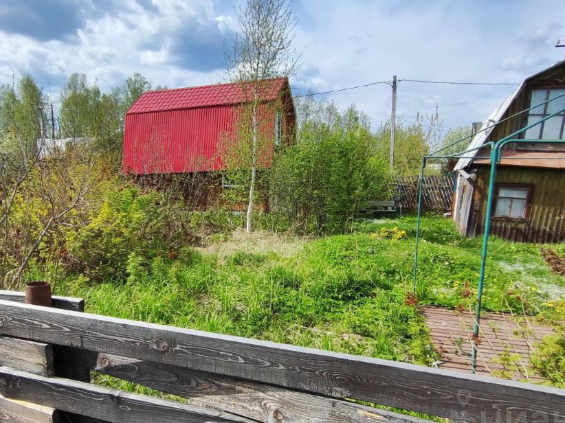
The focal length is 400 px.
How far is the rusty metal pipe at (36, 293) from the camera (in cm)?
180.0
